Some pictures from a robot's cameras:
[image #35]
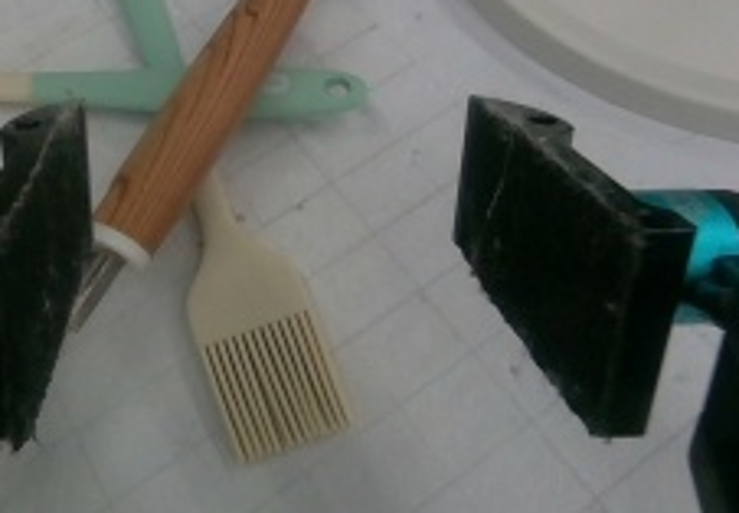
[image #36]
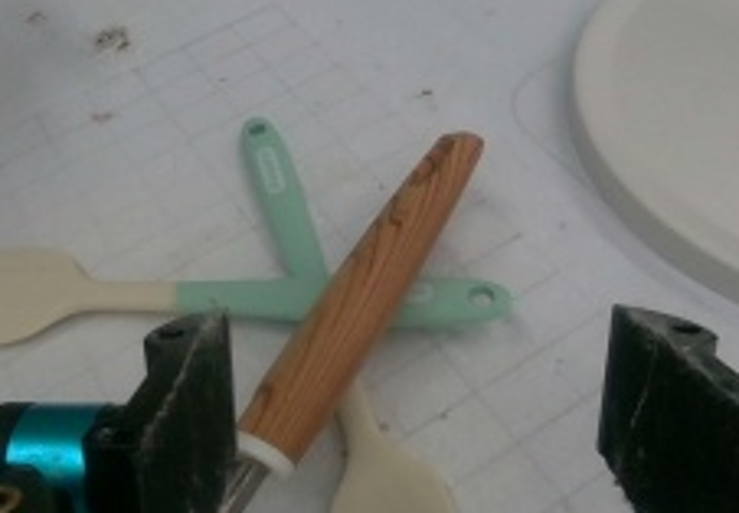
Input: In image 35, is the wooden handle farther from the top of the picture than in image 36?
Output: No
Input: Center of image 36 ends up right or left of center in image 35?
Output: Left
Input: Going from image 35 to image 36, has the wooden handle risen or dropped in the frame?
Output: Dropped
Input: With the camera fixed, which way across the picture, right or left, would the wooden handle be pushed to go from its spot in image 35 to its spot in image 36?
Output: Right
